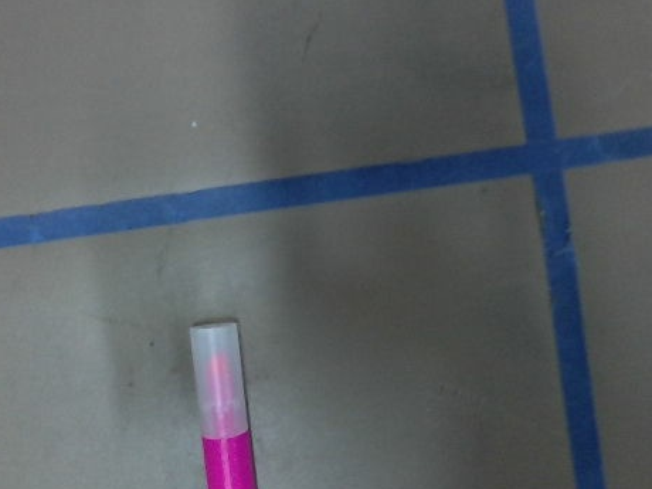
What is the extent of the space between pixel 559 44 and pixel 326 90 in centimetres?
7.7

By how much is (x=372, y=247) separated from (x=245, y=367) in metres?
0.058

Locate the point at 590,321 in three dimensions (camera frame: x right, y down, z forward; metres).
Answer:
(0.088, 0.026, 0.224)

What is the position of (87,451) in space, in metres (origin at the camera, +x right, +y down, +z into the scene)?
(-0.080, 0.069, 0.212)

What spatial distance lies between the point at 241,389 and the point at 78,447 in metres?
0.059

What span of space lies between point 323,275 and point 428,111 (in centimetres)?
6.4

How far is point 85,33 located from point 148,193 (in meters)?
0.055

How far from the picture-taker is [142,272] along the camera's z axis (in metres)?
0.214

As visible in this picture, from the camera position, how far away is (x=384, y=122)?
8.64 inches

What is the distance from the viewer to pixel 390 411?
21.9cm

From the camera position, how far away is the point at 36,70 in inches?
8.35

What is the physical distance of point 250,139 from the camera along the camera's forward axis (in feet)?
0.710

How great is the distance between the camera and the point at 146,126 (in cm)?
21.4

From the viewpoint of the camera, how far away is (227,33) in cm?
21.7

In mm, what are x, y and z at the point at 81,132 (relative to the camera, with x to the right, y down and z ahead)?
(-80, -37, 213)

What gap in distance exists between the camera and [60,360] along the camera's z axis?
211 millimetres

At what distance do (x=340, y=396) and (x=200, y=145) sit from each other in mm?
95

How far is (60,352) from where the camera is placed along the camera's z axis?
0.694 feet
